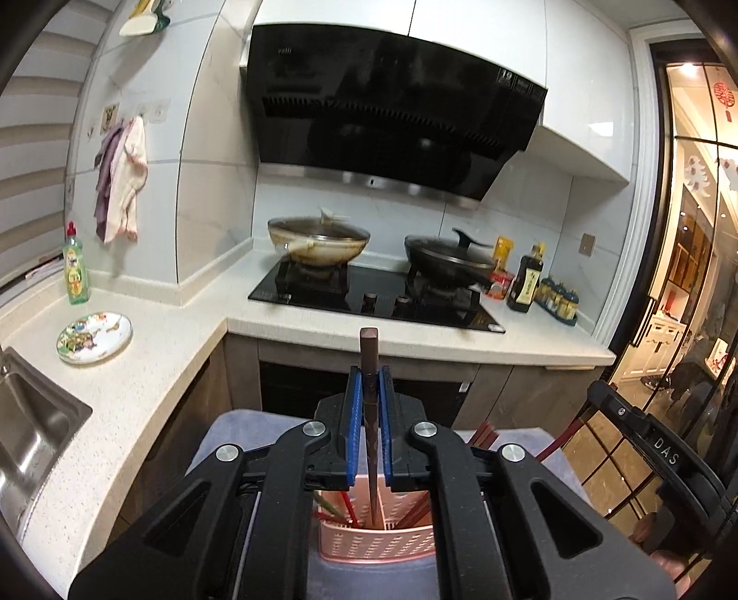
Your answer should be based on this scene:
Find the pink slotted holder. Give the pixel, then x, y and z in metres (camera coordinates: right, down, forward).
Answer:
(376, 535), at (0.006, 0.217, 0.195)

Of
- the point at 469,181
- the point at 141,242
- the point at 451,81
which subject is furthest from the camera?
the point at 469,181

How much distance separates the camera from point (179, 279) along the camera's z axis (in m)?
0.60

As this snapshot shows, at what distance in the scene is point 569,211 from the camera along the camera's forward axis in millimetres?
1122

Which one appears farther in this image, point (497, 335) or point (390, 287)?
point (390, 287)

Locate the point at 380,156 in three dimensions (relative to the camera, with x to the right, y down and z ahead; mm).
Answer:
(38, -517, 932)

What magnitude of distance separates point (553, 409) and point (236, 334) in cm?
110.1

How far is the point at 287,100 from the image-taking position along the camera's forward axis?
689mm

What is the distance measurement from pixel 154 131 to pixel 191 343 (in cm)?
50.9

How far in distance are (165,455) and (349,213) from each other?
1031mm

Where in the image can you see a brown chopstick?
(369,351)

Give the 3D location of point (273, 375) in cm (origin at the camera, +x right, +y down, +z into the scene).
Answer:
(-25.8, 20.3, 70.9)

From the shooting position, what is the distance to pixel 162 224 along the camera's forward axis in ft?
1.73

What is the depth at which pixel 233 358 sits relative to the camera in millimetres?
677

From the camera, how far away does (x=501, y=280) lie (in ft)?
3.53

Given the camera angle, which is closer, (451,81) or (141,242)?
(141,242)

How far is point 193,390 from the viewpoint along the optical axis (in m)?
0.47

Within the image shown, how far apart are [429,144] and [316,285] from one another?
24.79 inches

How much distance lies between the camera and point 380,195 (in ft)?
3.60
